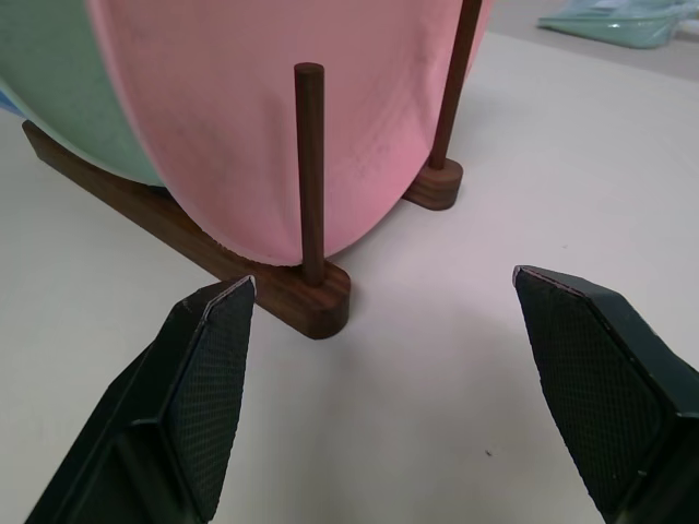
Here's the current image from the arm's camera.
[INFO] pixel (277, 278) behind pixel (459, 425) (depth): 0.022m
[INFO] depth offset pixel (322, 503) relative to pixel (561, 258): -0.074m
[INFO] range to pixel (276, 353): 0.162m
